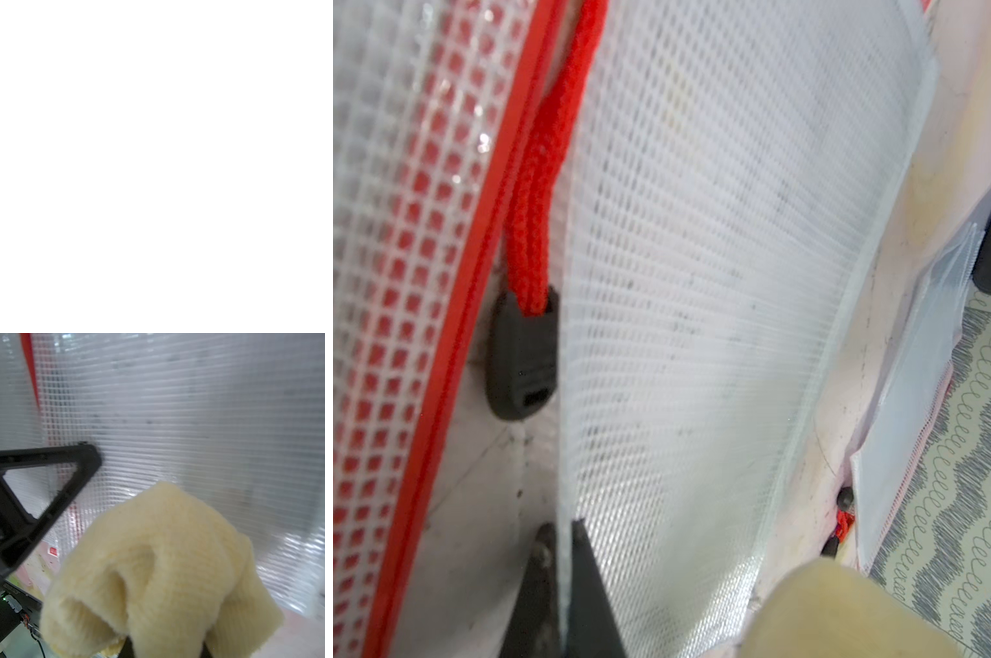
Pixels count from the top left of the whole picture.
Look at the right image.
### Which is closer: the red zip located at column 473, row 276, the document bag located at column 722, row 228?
Looks like the red zip.

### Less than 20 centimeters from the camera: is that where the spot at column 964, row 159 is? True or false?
False.

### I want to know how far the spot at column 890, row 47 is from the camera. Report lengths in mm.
I'd estimate 153 millimeters.

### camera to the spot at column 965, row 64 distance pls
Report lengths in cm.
Around 23.9 centimeters.

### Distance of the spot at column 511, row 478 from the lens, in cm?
It's roughly 7.8 centimeters from the lens.

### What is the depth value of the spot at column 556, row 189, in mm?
It's roughly 65 millimeters from the lens.

